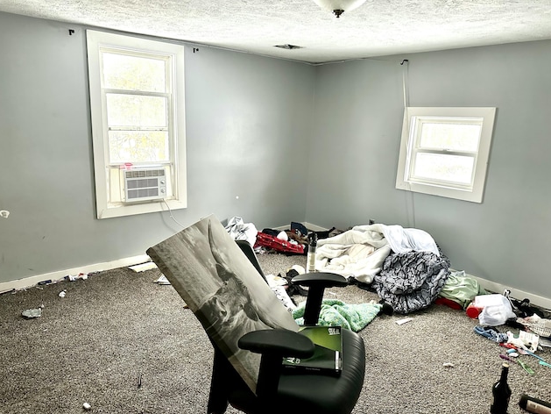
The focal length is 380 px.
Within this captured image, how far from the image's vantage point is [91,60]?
3275mm

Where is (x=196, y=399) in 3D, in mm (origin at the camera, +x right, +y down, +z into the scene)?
(-423, 1032, 2037)

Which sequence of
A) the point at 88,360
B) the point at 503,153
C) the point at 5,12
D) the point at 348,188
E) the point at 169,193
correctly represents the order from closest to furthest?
1. the point at 88,360
2. the point at 5,12
3. the point at 503,153
4. the point at 169,193
5. the point at 348,188

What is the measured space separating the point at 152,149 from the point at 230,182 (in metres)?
0.99

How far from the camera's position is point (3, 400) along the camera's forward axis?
197 centimetres

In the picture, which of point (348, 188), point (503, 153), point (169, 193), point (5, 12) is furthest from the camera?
point (348, 188)

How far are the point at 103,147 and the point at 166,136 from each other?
657 millimetres

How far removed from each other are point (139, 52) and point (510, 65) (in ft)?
10.9

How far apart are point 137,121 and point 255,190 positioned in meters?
1.62

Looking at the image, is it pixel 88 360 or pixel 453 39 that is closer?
pixel 88 360

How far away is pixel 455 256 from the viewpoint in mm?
3797

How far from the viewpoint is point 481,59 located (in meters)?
3.45

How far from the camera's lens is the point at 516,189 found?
3335 mm

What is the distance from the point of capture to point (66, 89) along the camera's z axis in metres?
3.20

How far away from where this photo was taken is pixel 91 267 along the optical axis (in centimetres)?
358

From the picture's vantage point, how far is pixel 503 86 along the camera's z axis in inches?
132

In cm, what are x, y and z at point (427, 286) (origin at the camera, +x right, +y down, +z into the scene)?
(130, 68, 324)

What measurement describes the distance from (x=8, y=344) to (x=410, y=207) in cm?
373

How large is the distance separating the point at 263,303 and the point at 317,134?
145 inches

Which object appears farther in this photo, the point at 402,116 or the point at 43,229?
the point at 402,116

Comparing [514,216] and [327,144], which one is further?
[327,144]

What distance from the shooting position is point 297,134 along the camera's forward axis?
197 inches

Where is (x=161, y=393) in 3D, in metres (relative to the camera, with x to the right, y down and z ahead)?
(-0.62, 1.02, 2.08)
